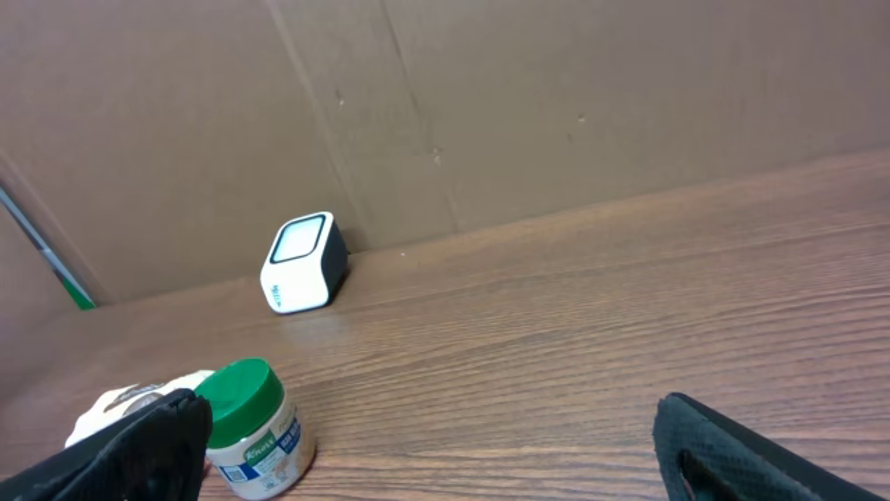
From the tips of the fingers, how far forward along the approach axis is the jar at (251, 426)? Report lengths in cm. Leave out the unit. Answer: 15.2
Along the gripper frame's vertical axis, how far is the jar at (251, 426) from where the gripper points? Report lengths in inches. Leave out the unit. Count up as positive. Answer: -6.4
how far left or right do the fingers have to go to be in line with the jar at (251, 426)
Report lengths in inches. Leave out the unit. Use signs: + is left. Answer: 5.1
